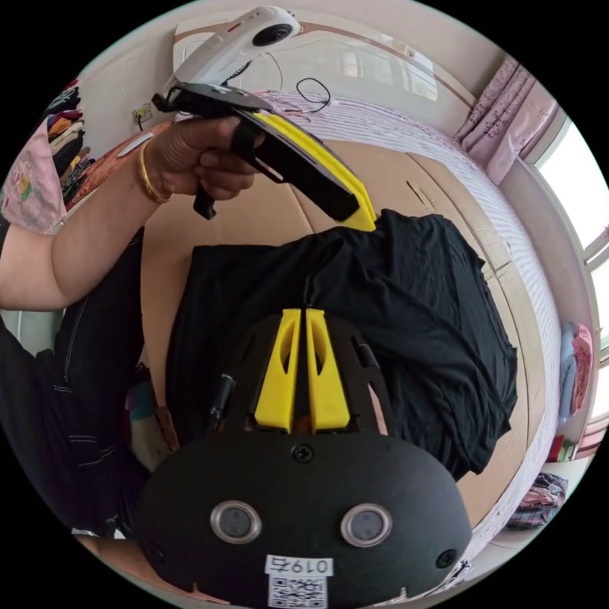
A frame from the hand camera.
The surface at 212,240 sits 318 mm from the camera.
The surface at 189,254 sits 302 mm from the camera.
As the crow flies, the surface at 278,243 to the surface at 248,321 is 160 mm.
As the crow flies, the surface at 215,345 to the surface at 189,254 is 185 mm.
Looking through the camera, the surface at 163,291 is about 273 mm away.
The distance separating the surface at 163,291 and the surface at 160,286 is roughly 14 mm.
